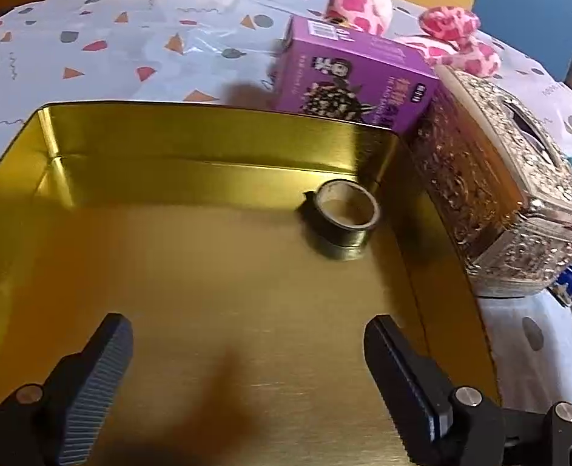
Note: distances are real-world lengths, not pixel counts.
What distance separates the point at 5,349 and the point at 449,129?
329 millimetres

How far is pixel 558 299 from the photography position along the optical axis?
28.7 cm

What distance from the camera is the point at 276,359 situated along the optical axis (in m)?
0.197

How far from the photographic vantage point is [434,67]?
0.283 meters

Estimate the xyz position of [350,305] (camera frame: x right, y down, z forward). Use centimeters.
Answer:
(4.1, 4.6, 22.9)

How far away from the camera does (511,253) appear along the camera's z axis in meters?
0.213

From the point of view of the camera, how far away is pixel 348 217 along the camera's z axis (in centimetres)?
27.2

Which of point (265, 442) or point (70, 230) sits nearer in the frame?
point (265, 442)

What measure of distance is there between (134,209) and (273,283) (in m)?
0.107

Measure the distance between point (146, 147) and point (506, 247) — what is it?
0.264 metres

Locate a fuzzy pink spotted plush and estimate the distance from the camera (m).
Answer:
(362, 3), 0.317 m

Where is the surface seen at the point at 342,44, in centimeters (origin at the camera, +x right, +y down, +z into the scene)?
(4.4, -13.6, 24.5)

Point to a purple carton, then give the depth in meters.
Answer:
(356,82), 0.258 meters

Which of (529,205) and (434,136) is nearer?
(529,205)

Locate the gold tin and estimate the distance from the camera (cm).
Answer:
[227,328], 20.2 cm

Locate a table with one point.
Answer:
[57, 67]

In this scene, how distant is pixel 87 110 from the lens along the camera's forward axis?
0.232 m

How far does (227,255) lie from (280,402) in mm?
97

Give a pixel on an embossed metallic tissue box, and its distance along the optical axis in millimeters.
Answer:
(501,183), 203 millimeters

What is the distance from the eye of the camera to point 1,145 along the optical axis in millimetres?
255

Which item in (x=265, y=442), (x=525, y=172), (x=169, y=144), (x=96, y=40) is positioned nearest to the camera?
(x=265, y=442)

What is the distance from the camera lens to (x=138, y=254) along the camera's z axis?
21.9 centimetres
